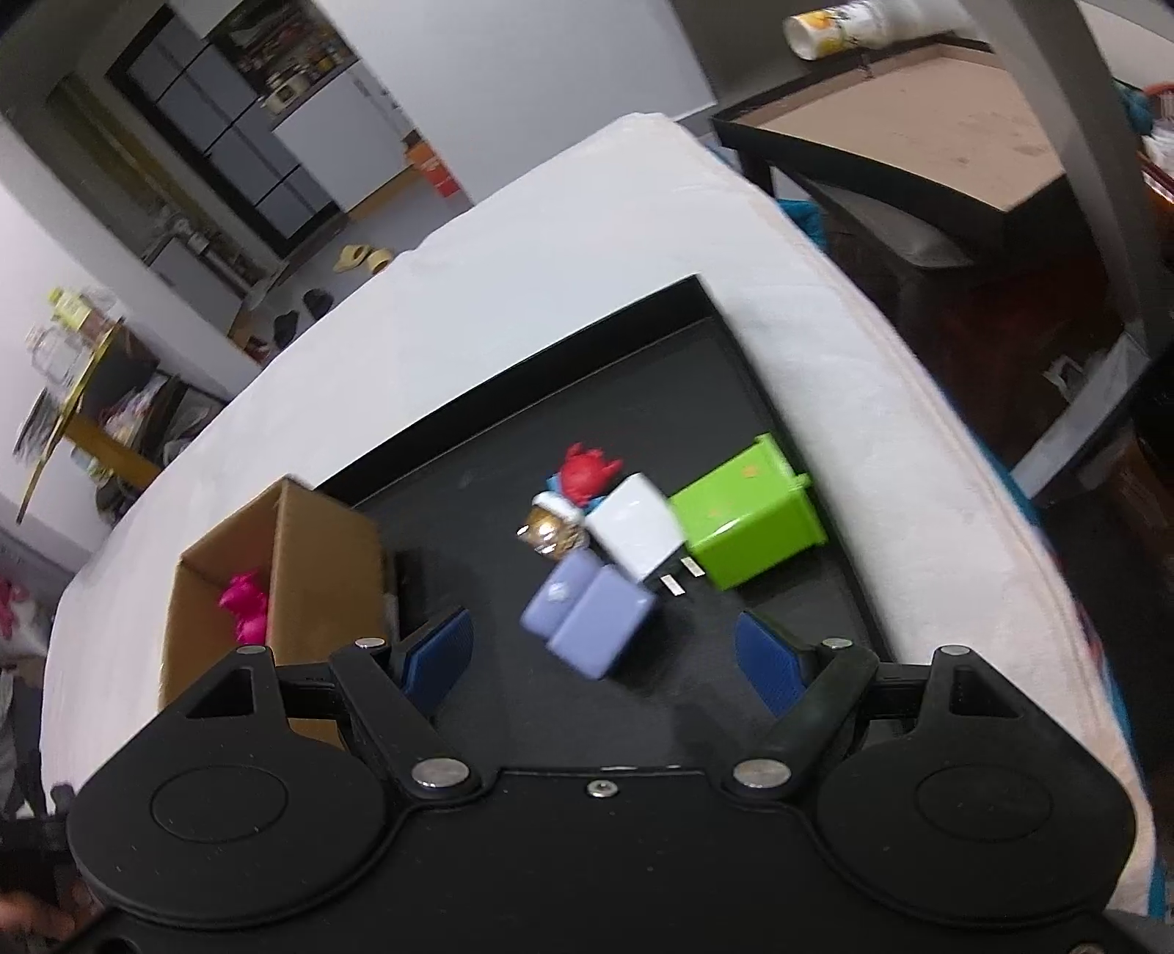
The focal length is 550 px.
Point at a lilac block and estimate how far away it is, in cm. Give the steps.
Pixel: (613, 607)
Edge pixels: (571, 665), (631, 582)
Apparent size = √((631 − 571)² + (665 − 582)²) = 102 px
Real size ≈ 4.1 cm
Depth = focal length × real size / apparent size = 550 × 4.1 / 102 = 22.1 cm
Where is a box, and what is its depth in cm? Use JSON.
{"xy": [315, 551], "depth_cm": 25.4}
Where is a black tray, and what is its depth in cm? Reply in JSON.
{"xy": [658, 385], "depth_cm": 29.6}
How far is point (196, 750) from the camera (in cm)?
5.0
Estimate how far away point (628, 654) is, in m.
0.234
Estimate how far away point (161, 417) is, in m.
1.229
